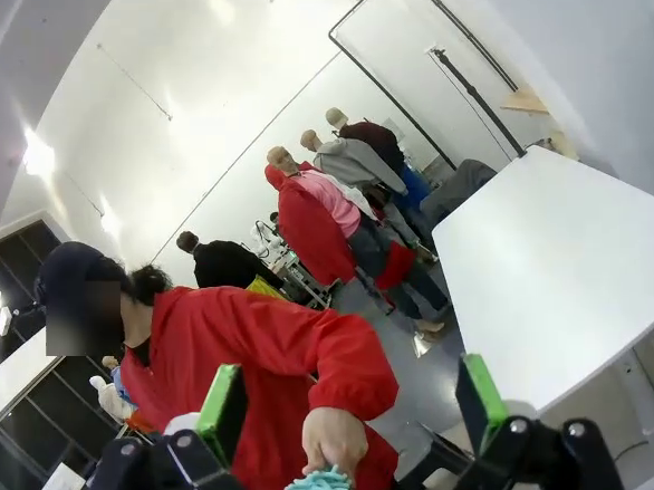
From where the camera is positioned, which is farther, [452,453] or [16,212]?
[16,212]

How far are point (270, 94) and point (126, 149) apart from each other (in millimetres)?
2134

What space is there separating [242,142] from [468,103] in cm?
279.3

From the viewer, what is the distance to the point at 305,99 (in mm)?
4645

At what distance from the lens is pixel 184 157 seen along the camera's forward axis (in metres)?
4.98

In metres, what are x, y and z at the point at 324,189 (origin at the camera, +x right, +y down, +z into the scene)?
(-0.018, -0.339, 2.434)

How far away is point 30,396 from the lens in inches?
201.23

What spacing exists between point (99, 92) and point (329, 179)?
161.17 inches

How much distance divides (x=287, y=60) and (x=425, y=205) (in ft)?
10.19

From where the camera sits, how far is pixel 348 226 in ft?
7.93

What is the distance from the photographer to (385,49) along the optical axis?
3.24 m

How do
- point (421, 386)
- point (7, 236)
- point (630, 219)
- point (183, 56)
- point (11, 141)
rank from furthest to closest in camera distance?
point (7, 236) > point (183, 56) > point (421, 386) > point (11, 141) > point (630, 219)

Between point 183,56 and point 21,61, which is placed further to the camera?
point 183,56

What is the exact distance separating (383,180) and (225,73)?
2.65 meters

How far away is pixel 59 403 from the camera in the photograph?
5.45 m

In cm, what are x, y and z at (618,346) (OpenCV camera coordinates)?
(50.0, 17.2, 54.7)

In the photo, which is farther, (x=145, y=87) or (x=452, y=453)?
(x=145, y=87)

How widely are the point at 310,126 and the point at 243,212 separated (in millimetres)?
1471

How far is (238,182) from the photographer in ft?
17.03

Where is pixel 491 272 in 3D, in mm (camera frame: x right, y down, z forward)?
(458, 77, 1057)

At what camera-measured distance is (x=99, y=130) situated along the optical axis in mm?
4820

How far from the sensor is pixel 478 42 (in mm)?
3098

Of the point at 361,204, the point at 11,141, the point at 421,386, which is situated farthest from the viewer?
the point at 361,204
